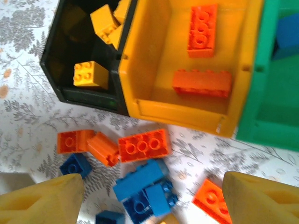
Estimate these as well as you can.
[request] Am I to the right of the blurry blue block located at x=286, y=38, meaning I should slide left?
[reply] No.
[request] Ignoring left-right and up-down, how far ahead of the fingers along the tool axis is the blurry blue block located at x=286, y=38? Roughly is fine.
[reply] Around 5 inches.
